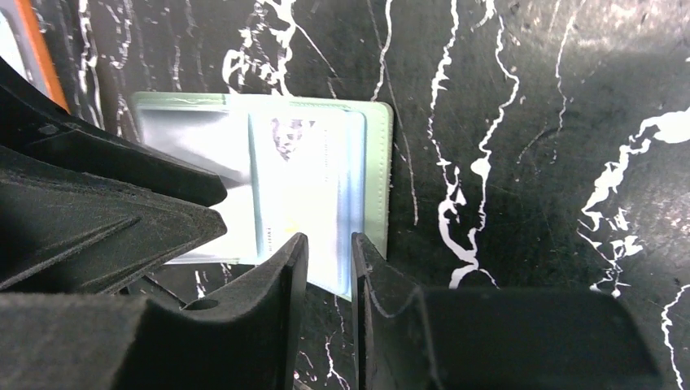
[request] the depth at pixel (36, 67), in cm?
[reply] Looks like 31.6 cm.
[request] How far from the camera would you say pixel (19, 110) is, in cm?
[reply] About 14.7 cm.
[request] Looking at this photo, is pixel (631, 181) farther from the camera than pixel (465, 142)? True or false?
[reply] False.
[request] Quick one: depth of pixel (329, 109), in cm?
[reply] Maybe 16.5 cm.
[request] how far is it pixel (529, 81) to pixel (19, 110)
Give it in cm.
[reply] Straight line: 20.1 cm.
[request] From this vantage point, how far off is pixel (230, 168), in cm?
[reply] It's about 20.3 cm away.
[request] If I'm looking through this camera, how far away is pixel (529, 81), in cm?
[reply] The camera is 11.9 cm from pixel (529, 81).
